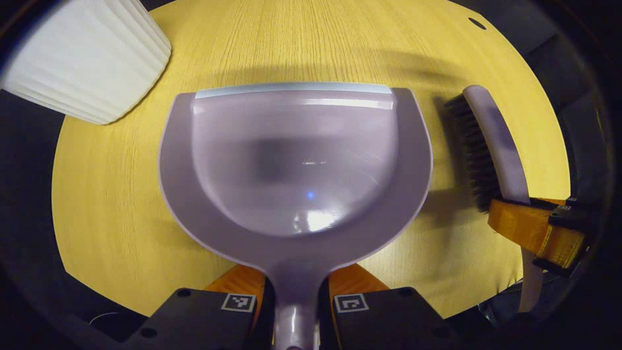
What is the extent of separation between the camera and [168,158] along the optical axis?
0.123 metres

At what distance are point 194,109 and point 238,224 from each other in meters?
0.109

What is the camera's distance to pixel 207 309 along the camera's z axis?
61mm

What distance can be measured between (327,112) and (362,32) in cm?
15.6

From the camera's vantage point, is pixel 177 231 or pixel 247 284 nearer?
pixel 247 284

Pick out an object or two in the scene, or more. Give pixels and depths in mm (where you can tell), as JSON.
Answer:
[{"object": "worktop", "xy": [296, 24], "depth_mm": 194}, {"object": "white ribbed garbage bin", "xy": [84, 57]}, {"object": "dustpan", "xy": [296, 162], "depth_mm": 154}, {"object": "broom", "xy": [483, 142]}]

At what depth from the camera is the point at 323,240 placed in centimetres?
13.4

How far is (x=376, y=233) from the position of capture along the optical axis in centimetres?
12.8

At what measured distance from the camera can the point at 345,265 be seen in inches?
4.40

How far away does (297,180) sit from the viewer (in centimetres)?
15.3

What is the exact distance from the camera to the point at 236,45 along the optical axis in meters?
0.190

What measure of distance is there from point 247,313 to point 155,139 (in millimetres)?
208

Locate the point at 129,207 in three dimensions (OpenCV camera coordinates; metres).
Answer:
(-0.198, 0.042, 0.166)

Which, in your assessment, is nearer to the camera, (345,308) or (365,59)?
(345,308)

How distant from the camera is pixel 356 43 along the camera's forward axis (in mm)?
192

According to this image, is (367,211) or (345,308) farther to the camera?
(367,211)

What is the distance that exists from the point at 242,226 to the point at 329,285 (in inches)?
3.14

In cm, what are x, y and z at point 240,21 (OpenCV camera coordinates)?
(-8.5, -22.5, 19.2)
